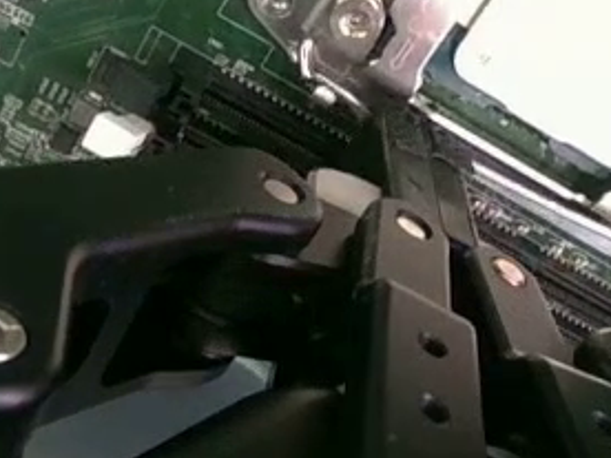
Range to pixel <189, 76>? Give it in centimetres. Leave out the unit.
14.5

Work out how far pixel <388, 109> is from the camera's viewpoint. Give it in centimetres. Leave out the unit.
15.1

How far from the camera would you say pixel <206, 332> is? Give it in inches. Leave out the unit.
4.2

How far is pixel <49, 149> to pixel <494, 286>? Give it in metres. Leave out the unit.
0.088

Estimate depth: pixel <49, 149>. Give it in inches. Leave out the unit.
6.4

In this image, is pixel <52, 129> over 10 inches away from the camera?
No.

